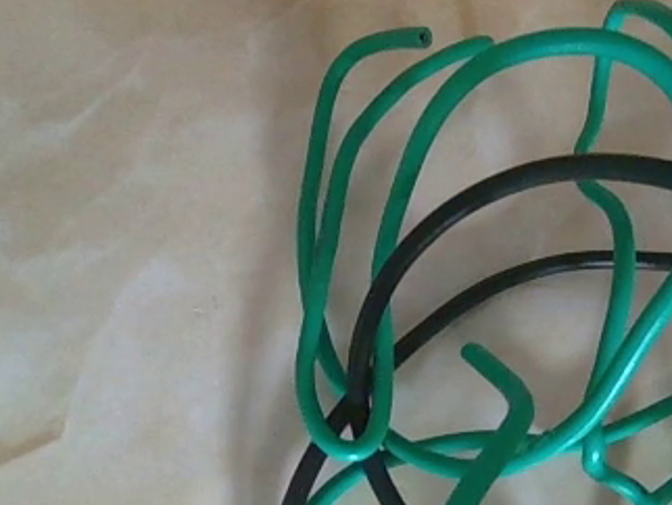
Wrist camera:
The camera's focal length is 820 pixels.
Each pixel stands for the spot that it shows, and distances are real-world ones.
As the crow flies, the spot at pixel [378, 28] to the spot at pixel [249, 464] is 8.5 cm.
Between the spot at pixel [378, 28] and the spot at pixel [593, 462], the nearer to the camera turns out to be the spot at pixel [593, 462].
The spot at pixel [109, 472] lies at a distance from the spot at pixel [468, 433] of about 5.6 cm.
